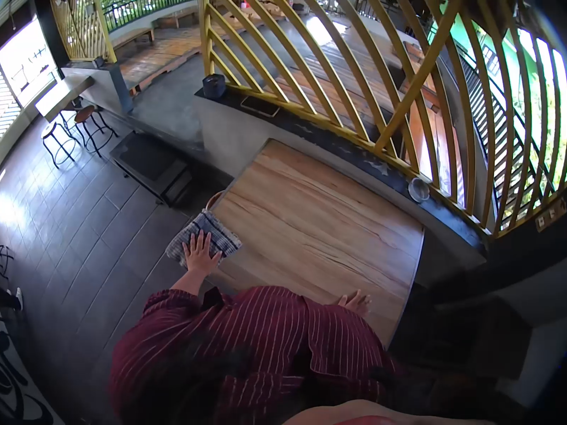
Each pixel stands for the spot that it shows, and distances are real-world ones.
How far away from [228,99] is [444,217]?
115.7cm

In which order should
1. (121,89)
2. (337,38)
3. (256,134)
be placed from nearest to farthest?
(337,38) < (256,134) < (121,89)

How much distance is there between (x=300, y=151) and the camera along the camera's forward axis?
894 millimetres

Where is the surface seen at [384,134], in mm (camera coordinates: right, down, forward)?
(409, -309, 766)

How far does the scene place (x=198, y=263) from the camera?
24.75 inches

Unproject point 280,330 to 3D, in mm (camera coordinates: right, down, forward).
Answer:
(-1, 143, 236)

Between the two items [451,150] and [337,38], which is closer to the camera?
[337,38]

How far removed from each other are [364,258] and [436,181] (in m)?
0.51

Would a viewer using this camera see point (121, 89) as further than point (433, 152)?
Yes

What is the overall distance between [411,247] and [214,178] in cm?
150.1

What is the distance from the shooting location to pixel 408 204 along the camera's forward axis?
32.42 inches

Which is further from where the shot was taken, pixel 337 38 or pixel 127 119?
pixel 127 119

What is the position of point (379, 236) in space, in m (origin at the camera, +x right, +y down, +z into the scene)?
(0.381, 0.095, 0.803)

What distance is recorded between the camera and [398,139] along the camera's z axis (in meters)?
1.17

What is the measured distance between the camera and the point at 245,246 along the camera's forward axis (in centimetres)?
69.4

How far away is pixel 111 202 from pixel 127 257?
0.64 meters

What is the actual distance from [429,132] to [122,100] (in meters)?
2.25

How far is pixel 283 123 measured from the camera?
89.2 cm

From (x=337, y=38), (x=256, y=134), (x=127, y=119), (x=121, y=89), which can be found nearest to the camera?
(x=337, y=38)

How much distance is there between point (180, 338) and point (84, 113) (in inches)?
98.90

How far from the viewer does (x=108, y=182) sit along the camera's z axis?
5.237 feet

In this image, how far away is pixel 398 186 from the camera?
82.2 centimetres

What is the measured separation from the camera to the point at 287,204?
0.78m
